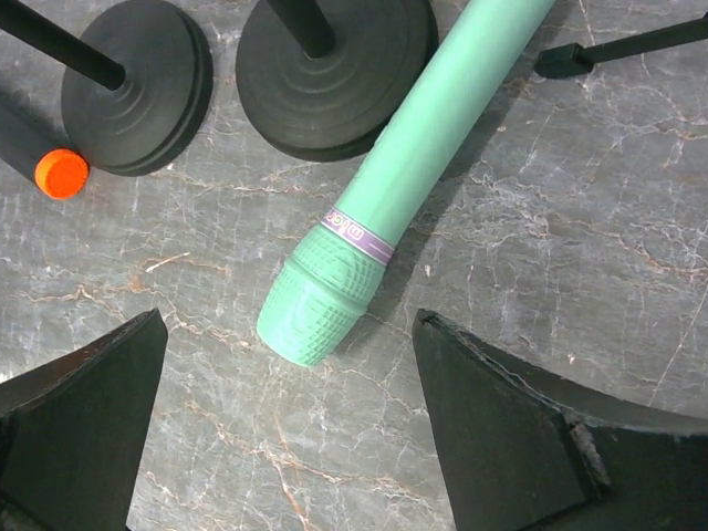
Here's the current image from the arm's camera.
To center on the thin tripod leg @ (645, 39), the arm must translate right.
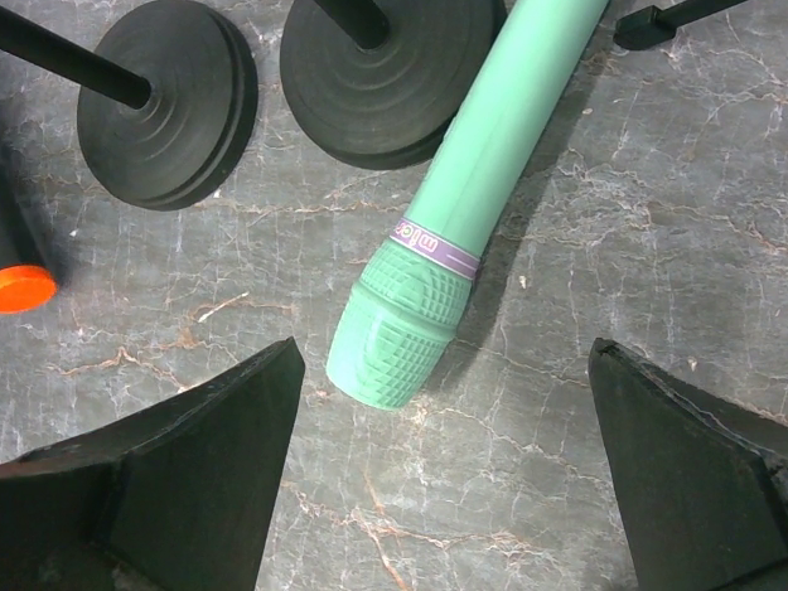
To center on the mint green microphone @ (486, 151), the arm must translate right.
